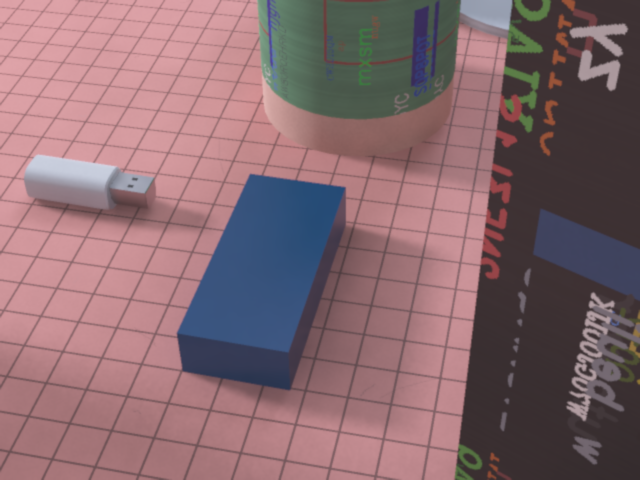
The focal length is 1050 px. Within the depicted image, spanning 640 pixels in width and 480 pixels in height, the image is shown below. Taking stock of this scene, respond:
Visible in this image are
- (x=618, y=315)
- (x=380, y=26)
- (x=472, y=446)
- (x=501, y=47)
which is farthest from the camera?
(x=501, y=47)

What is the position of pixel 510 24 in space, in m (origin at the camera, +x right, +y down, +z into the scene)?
(0.027, -0.030, 0.148)

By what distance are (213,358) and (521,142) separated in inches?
5.37

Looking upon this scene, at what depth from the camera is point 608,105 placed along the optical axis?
0.15m

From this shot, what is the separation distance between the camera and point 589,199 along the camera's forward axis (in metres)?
0.16

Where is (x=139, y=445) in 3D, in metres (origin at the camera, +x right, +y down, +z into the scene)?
(-0.045, 0.051, 0.262)

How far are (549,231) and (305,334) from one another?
0.13 metres

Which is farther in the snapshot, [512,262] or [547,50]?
[512,262]

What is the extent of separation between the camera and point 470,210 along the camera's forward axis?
1.073 ft

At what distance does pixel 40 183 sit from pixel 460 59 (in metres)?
0.16

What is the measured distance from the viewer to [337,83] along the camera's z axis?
0.33m

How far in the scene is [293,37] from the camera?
32.6 centimetres

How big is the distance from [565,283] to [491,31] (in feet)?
0.82

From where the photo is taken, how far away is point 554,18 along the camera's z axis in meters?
0.14

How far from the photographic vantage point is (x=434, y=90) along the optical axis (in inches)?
13.52

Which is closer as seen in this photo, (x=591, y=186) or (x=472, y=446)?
(x=591, y=186)

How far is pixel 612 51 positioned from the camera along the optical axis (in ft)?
0.46
